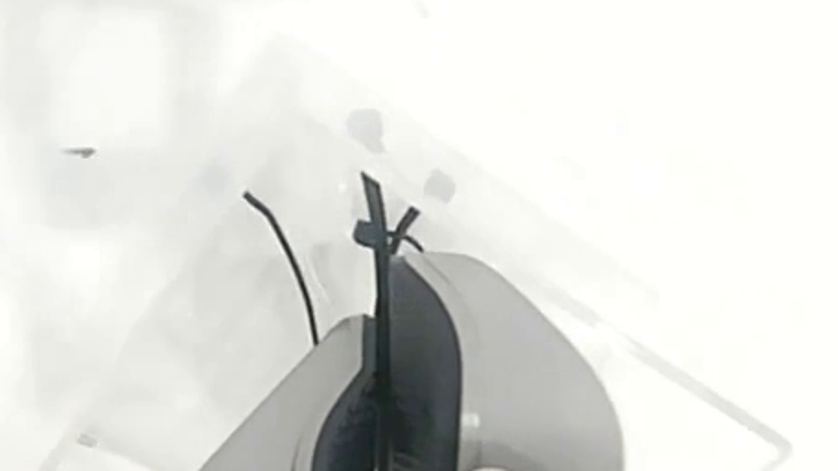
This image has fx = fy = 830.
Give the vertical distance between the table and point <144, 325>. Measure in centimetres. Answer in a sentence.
Its height is 0.0 cm.
